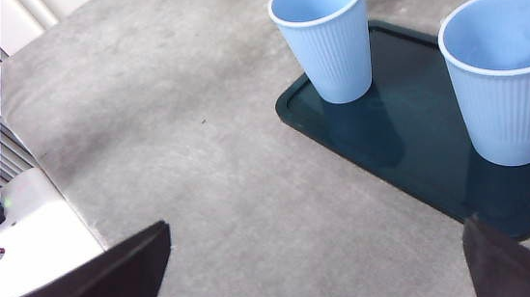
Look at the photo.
### How far forward of the tool tip is the tray @ (405, 131), along the tool axis in cm? Digits only.
24.9

### Is the tray @ (405, 131) left or right of the gripper, and by how much in cm? Digits only. Use signs: + is left.
-7.8

